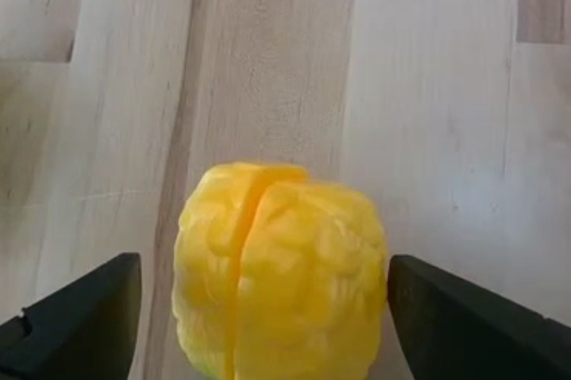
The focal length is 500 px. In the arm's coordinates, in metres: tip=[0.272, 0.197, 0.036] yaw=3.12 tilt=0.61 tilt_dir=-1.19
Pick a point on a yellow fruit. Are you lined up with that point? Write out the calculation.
Yellow fruit: at (280, 265)
Where the gripper would land if lowered vertically: (267, 274)
Offset right in the image ≈ 0.005 m
Offset up in the image ≈ 0.001 m
Image right, in the arm's axes = (cos(yaw), sin(yaw)) = (cos(3.12), sin(3.12)) = (-1.000, 0.022)
Image up, in the arm's axes = (-sin(yaw), cos(yaw)) = (-0.022, -1.000)
Move = offset right · image right + offset up · image up = 0.005 · (-1.000, 0.022) + 0.001 · (-0.022, -1.000) = (-0.005, -0.001) m
New position = tip + move = (0.272, 0.197) + (-0.005, -0.001) = (0.267, 0.196) m
Distance to move = √((-0.005)² + (-0.001)²) = 0.005 m
Lined up (within 0.02 m)? 0.005 < 0.02, so yes
